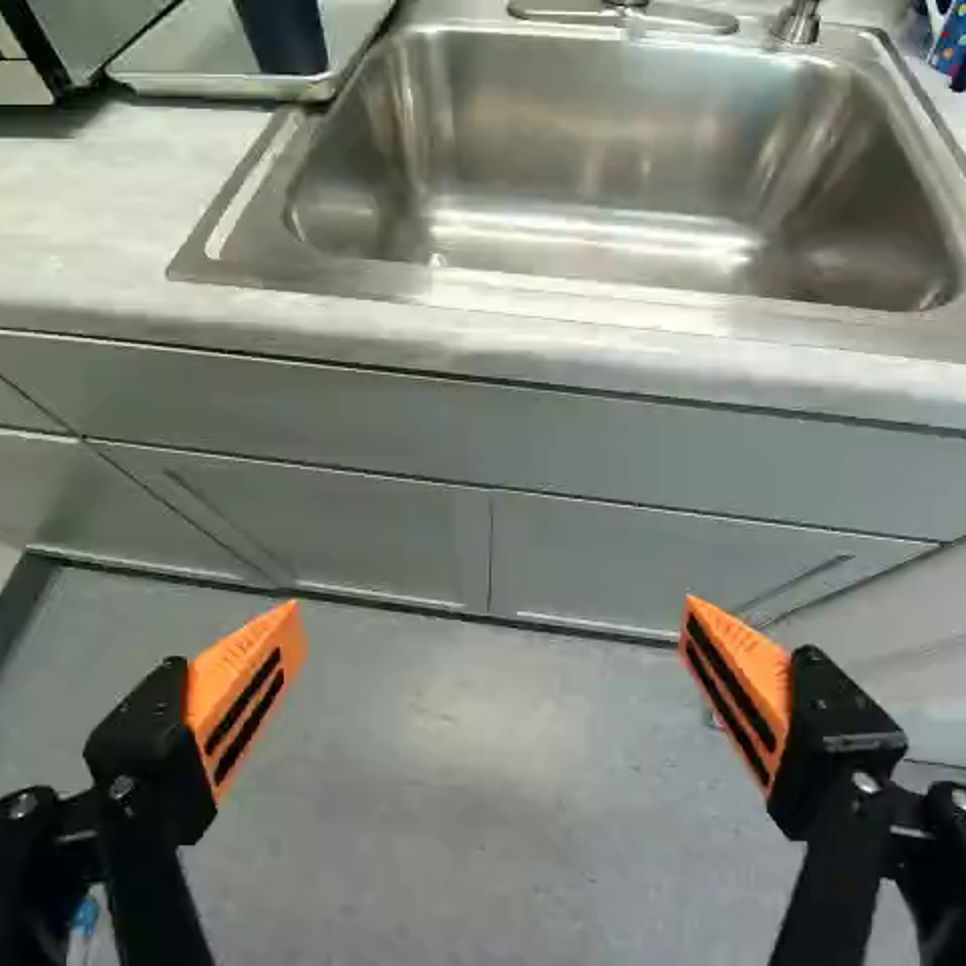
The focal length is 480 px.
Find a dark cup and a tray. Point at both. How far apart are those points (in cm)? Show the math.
Dark cup: at (284, 33), depth ≈ 42.9 cm
Tray: at (198, 49), depth ≈ 51.2 cm
Offset in the image plane ≈ 14.7 cm
Depth offset = 51.2 − 42.9 = 8.3 cm
Straight-line distance = √(offset in the image plane² + depth offset²) = √(14.7² + 8.3²) = 16.9 cm
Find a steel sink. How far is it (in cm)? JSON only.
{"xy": [630, 302], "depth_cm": 32.1}
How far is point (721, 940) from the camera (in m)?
0.81
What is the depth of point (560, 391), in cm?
34.0
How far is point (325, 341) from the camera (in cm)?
32.7
